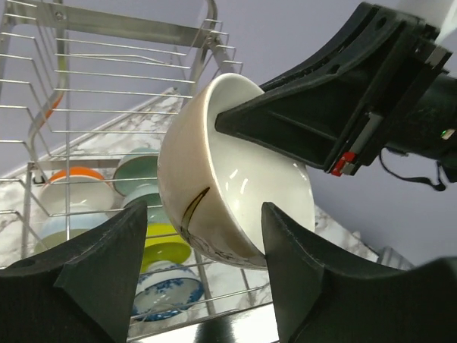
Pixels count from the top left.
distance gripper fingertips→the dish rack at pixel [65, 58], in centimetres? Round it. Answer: 36
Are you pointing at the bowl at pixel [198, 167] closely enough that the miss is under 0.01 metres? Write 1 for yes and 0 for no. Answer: 0
